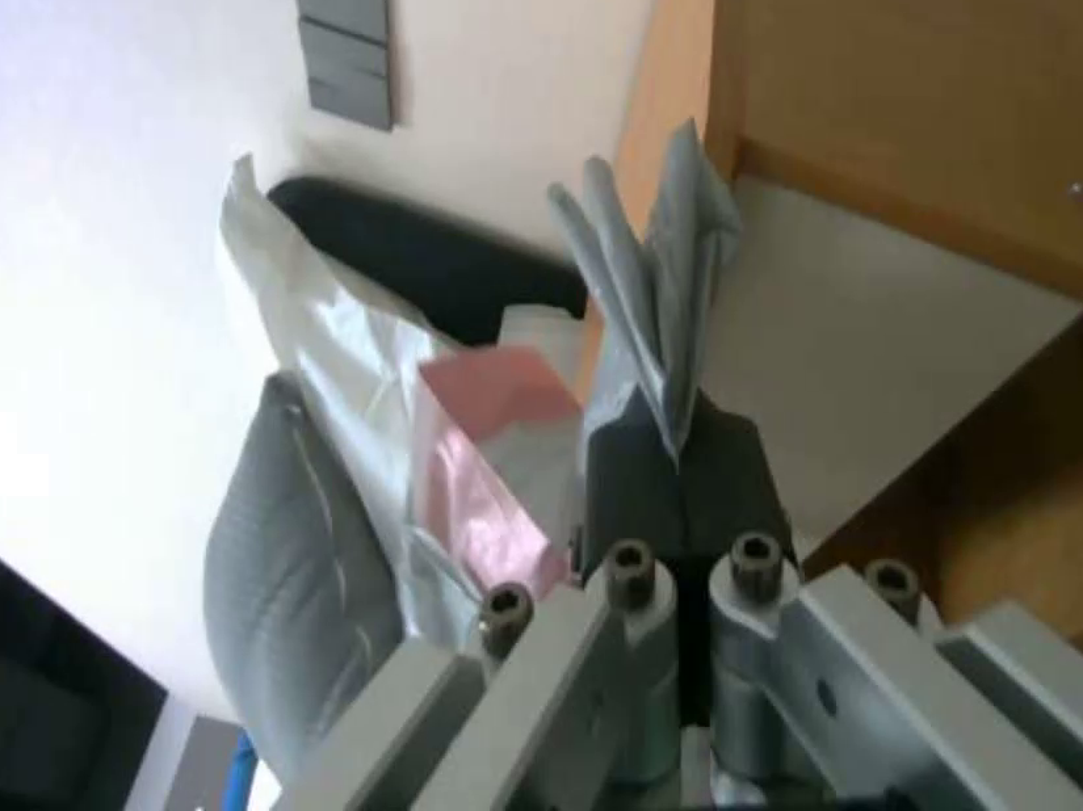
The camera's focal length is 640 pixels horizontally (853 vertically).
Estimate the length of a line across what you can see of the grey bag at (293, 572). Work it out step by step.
Actual size ≈ 20.8 cm
Edge pixels: (205, 610), (375, 539)
Size in the image = √((375 - 205)² + (610 - 539)²) = 184 px
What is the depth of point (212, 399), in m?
1.110
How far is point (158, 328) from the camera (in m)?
0.979
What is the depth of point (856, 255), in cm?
25.1
